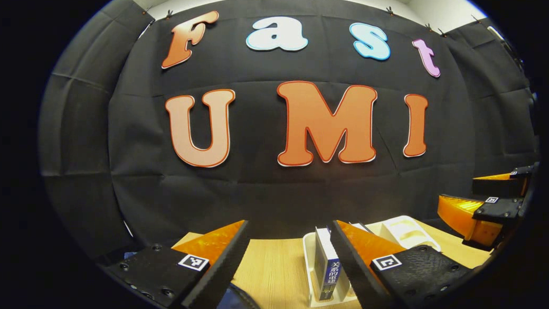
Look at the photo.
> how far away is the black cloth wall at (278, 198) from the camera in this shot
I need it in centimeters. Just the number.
61.2
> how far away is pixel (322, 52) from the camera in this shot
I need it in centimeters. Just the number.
49.1
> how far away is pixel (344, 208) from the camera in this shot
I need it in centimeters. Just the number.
60.9
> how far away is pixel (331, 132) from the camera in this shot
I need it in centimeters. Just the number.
53.5
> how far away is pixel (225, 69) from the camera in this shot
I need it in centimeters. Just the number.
52.1
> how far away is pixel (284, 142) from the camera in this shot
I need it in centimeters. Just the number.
55.6
